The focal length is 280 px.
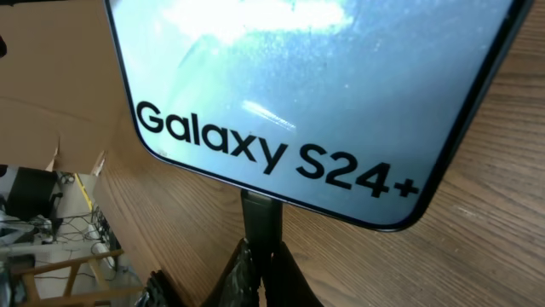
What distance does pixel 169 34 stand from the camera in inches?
2.22

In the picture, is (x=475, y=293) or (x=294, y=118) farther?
(x=475, y=293)

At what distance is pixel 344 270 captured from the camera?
1.010 ft

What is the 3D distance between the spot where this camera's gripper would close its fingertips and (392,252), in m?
0.236

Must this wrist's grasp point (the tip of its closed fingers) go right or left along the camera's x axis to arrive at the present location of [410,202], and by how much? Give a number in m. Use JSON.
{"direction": "right", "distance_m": 0.030}

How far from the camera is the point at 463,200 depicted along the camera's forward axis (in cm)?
25.5

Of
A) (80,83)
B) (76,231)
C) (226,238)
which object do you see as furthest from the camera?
(76,231)

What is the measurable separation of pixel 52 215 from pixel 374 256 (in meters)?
3.720

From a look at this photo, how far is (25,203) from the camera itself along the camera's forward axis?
2873 millimetres

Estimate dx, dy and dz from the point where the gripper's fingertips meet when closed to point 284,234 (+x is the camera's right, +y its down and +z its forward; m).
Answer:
(0.020, 0.072, 0.268)

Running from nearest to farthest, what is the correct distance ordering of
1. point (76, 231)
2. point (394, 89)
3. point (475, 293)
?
point (394, 89), point (475, 293), point (76, 231)

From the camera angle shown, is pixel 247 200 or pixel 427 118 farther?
pixel 247 200

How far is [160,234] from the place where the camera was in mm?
527

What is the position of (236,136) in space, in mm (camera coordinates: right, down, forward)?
(-8, -4, 63)

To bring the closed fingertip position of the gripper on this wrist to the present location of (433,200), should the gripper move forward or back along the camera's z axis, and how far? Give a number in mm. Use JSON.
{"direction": "forward", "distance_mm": 175}

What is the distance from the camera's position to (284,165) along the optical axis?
0.208 ft

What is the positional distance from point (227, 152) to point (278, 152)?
1.3 cm

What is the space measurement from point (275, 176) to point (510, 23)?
0.161ft

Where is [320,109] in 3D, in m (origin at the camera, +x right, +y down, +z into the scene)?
(0.010, -0.009, 0.055)

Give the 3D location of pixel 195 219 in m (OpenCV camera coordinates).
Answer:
(-0.128, 0.115, 0.474)

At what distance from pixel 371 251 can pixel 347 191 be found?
26.8cm

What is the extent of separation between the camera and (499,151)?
0.246m

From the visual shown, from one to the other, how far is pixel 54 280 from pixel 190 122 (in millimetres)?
2417

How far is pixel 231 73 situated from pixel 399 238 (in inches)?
11.21

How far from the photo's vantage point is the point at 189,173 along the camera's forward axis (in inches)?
20.03

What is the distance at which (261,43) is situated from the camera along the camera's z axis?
52 mm

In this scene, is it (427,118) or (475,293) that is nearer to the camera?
(427,118)
